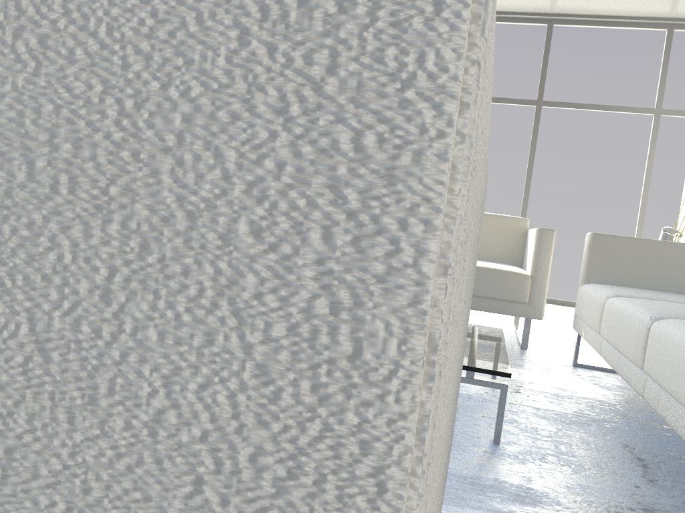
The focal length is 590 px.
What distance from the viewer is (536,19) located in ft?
17.0

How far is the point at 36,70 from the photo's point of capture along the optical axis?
18 cm

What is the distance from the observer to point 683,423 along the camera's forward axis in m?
1.18

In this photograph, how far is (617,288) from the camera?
222cm

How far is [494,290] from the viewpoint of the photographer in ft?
9.38

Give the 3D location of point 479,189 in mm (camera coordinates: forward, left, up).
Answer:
(312, -72, 35)

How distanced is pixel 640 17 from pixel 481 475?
4.94 meters

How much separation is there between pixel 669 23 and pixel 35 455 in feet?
19.3

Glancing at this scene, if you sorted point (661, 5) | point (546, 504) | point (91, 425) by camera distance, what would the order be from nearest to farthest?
point (91, 425), point (546, 504), point (661, 5)

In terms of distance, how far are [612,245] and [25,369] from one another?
8.75 ft

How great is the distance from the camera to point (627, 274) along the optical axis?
253cm

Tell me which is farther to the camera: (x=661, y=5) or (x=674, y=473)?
(x=661, y=5)

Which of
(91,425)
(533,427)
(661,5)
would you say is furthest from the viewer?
(661,5)

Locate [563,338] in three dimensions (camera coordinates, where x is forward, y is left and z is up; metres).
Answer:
(3.36, -1.25, -0.46)

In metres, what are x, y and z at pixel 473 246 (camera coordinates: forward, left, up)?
(0.36, -0.08, 0.01)

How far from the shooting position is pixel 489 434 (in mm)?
1550

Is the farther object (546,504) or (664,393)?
(664,393)

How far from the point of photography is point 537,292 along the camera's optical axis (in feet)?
9.27

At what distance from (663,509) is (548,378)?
1.09m

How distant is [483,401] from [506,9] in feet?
14.1

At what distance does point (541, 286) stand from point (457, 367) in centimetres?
258

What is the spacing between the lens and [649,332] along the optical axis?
148 centimetres

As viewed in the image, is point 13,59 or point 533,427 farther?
point 533,427
